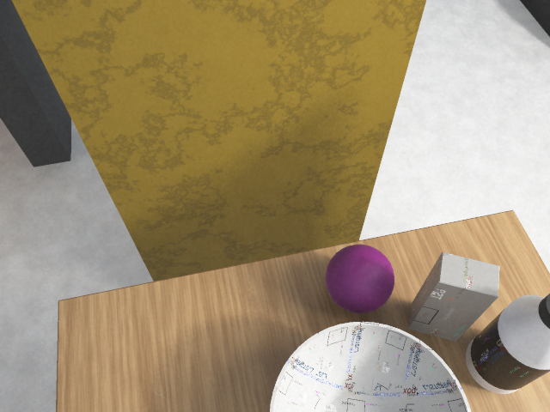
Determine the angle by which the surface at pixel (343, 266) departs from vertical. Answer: approximately 55°
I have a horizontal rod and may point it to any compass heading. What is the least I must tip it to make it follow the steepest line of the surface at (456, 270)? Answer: approximately 0°
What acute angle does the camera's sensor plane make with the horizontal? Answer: approximately 33°
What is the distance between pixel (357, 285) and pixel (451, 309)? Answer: approximately 8 cm
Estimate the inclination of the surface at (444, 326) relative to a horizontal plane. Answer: approximately 90°
